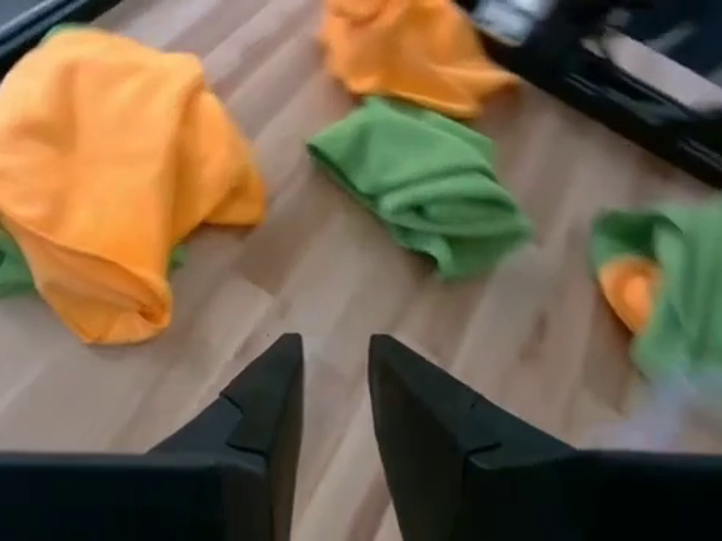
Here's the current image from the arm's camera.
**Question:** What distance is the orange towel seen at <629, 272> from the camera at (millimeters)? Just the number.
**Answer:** 391

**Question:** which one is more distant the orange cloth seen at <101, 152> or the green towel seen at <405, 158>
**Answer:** green towel

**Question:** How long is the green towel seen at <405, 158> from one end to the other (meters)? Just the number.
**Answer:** 0.164

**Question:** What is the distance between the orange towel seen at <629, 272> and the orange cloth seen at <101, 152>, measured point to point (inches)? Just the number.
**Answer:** 16.2

